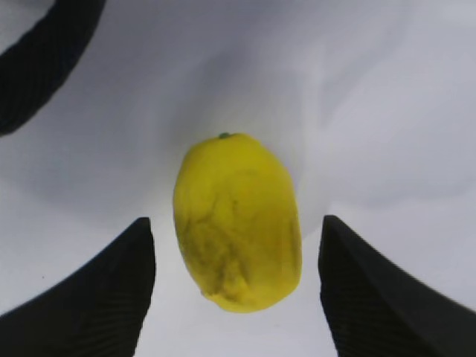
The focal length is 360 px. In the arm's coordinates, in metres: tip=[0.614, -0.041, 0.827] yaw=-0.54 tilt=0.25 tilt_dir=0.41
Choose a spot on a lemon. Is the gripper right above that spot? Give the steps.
Lemon: pixel (236, 201)
Where the gripper would land: (234, 236)
Error right in the image ~ 0.002 m
Error up in the image ~ 0.013 m
Image right, in the arm's axes = (cos(yaw), sin(yaw)) = (cos(-0.54), sin(-0.54)) = (0.858, -0.514)
Image up, in the arm's axes = (-sin(yaw), cos(yaw)) = (0.514, 0.858)
Move = error right * image right + error up * image up = 0.002 * (0.858, -0.514) + 0.013 * (0.514, 0.858) = (0.008, 0.010) m
Goal = tip + move = (0.614, -0.041) + (0.008, 0.010) = (0.622, -0.031) m
Distance to move = sqrt(0.008**2 + 0.010**2) = 0.013 m
Lined up (within 0.02 m)? 0.013 < 0.02, so yes
